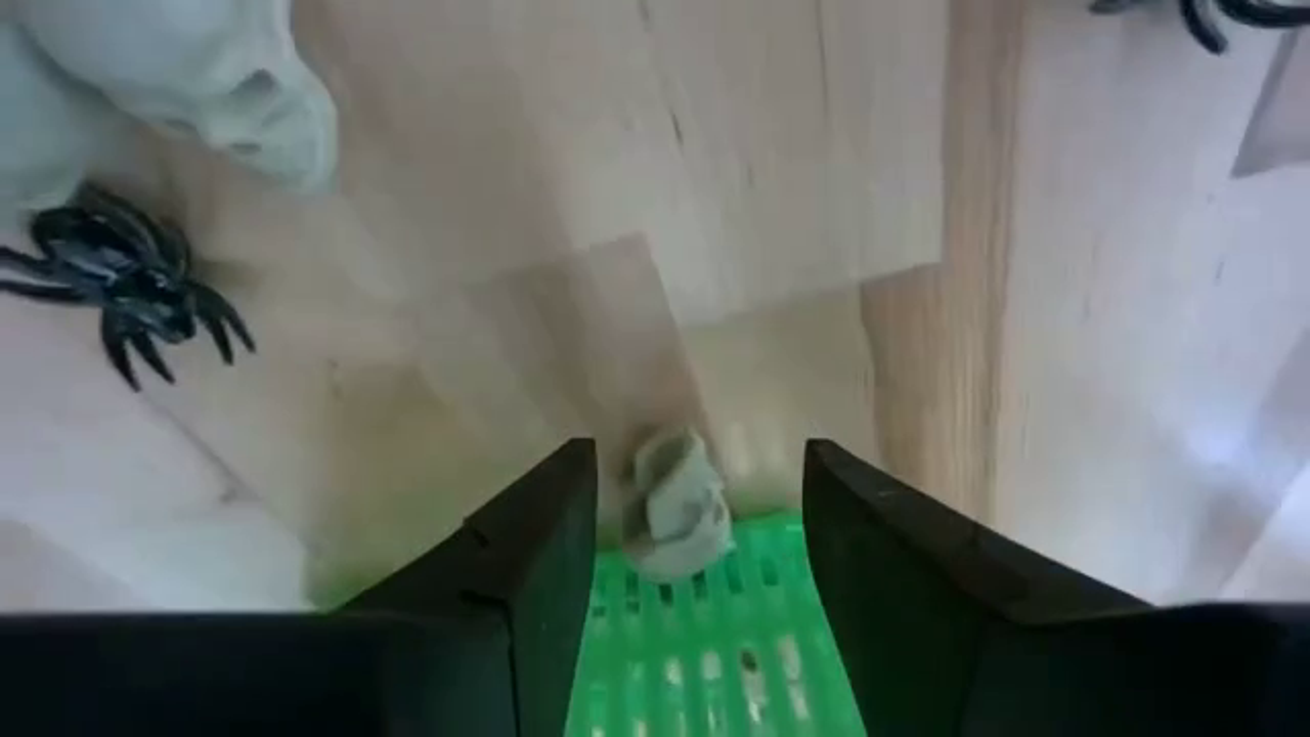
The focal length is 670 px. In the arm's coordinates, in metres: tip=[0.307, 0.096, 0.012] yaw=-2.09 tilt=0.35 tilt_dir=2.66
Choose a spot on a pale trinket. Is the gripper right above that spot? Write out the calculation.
Pale trinket: pixel (676, 498)
Where the gripper would land: (708, 407)
Error right in the picture ~ -0.006 m
Error up in the picture ~ -0.018 m
Picture right, in the arm's axes = (cos(yaw), sin(yaw)) = (cos(-2.09), sin(-2.09)) = (-0.496, -0.868)
Picture up, in the arm's axes = (-sin(yaw), cos(yaw)) = (0.868, -0.496)
Move = error right * picture right + error up * picture up = -0.006 * (-0.496, -0.868) + (-0.018) * (0.868, -0.496) = (-0.013, 0.014) m
New position = tip + move = (0.307, 0.096) + (-0.013, 0.014) = (0.294, 0.110) m
Length of the move = sqrt((-0.013)**2 + 0.014**2) = 0.019 m
Lined up (within 0.02 m)? 0.019 < 0.02, so yes
